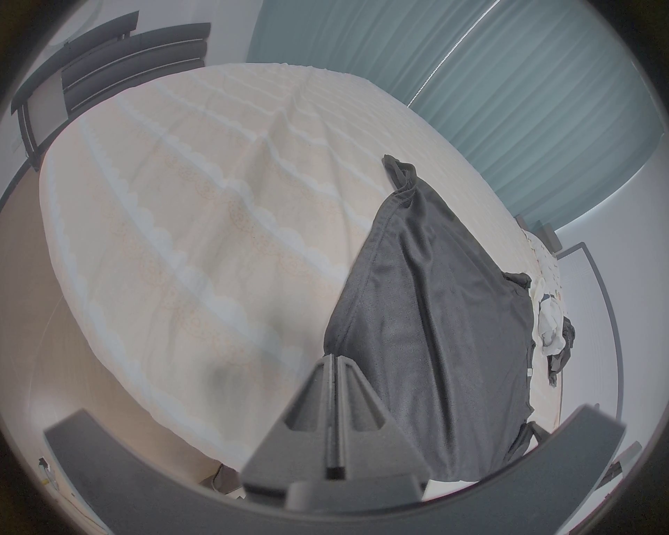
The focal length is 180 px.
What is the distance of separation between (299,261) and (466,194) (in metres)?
0.586

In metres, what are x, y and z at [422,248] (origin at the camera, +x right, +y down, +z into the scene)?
(0.109, -0.023, 0.209)

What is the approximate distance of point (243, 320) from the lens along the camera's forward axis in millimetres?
109

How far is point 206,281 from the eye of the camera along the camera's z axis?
0.107 m

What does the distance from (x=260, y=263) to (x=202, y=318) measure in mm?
56

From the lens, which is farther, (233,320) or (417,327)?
(417,327)

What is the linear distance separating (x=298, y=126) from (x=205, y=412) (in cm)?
33.0

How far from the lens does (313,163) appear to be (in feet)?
0.654

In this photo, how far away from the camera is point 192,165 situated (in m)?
0.131

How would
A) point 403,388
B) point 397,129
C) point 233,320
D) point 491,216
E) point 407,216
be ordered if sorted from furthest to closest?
point 491,216 > point 397,129 > point 407,216 > point 403,388 > point 233,320

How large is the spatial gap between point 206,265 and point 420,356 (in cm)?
19.5

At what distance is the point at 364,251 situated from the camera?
16.9cm

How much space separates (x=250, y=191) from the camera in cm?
14.4

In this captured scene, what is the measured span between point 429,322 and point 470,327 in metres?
0.090

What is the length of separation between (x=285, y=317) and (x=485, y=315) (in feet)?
0.989

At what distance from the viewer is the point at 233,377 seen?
0.304 feet

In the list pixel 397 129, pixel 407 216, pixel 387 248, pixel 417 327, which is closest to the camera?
pixel 417 327

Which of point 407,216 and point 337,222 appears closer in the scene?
point 337,222

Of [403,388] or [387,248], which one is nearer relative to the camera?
[403,388]

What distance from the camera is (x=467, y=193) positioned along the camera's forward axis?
0.465 meters

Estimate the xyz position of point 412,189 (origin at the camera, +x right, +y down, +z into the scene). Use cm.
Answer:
(11.8, -11.8, 24.7)

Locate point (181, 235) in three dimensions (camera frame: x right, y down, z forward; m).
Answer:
(-0.113, -0.023, 0.109)

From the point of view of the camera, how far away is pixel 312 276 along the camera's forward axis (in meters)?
0.144
